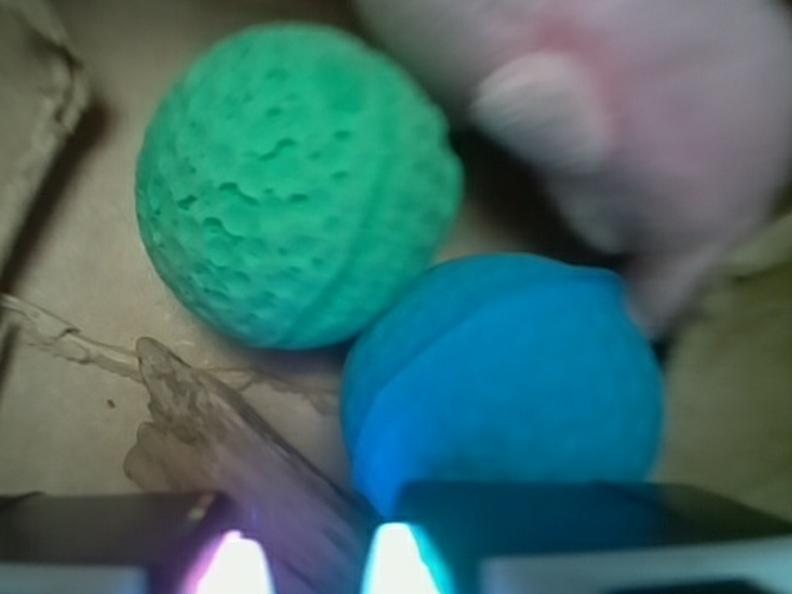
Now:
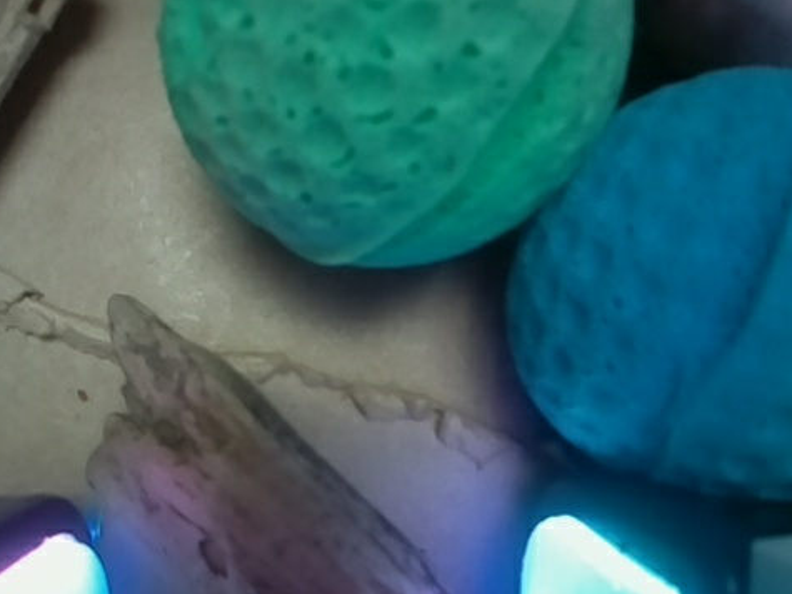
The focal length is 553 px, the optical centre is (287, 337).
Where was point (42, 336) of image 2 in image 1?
[80, 361]
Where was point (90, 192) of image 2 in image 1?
[110, 252]
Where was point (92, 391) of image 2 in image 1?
[118, 400]
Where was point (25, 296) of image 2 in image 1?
[67, 332]
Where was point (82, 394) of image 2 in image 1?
[110, 402]
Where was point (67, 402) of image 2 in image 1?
[99, 409]
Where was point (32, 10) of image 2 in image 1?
[57, 119]
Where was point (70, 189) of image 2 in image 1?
[95, 250]
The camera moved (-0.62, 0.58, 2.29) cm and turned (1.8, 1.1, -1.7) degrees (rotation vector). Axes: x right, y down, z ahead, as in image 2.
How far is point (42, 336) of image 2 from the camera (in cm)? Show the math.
In image 1: (80, 361)
Lens distortion: small
With the camera's turn undone = (80, 361) rotated by (-1.8, -1.1, 1.7) degrees = (67, 372)
Shift in y = 372 - 336 = 36 px
Pixels from centre = 372 - 337 = 35 px
Depth = (focal length * move down - pixels from centre * move ahead) / shift = (553 * 0.58 - 35 * 2.29) / 36 = (320.74 - 80.15) / 36 = 240.59 / 36 = 6.7 cm
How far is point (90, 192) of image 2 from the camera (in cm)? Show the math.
In image 1: (110, 252)
Lens distortion: small
With the camera's turn undone = (110, 252) rotated by (-1.8, -1.1, 1.7) degrees = (101, 264)
Shift in y = 264 - 192 = 72 px
Pixels from centre = 264 - 337 = -73 px
Depth = (focal length * move down - pixels from centre * move ahead) / shift = (553 * 0.58 - (-73) * 2.29) / 72 = (320.74 - (-167.17)) / 72 = 487.91 / 72 = 6.8 cm
